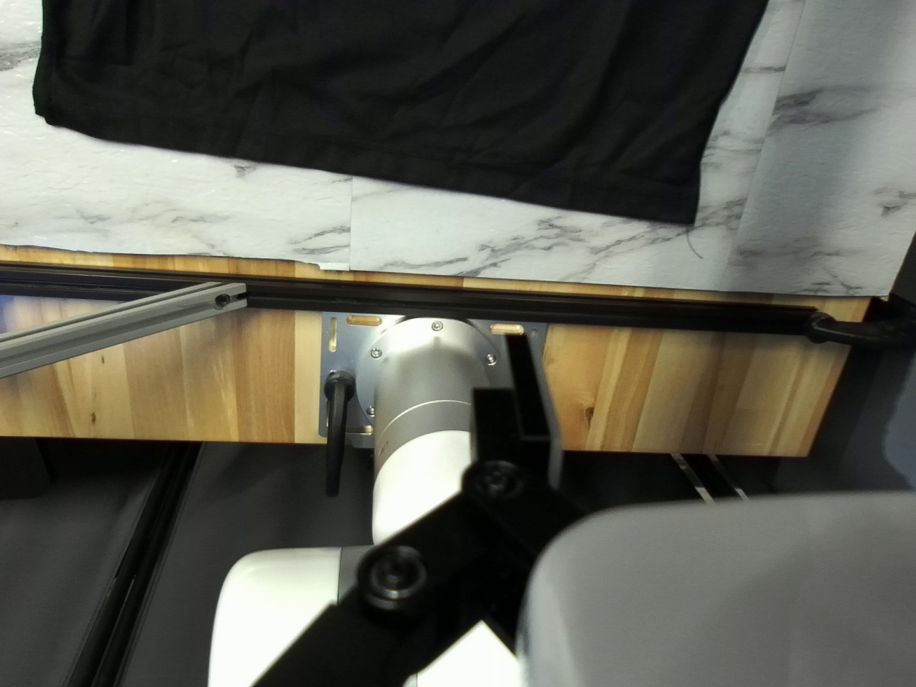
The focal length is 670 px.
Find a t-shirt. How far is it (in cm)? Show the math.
Position in the image: (536, 101)
Edge pixels: (37, 111), (717, 111)
Span in pixels = 717 - 37 = 680 px
True span: about 47.2 cm
Distance from the camera = focal length * true span / span in pixels = 670 * 47.2 / 680 = 46.5 cm
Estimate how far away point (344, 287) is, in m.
0.53
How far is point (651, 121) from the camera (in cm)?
48.7
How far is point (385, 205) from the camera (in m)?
0.50
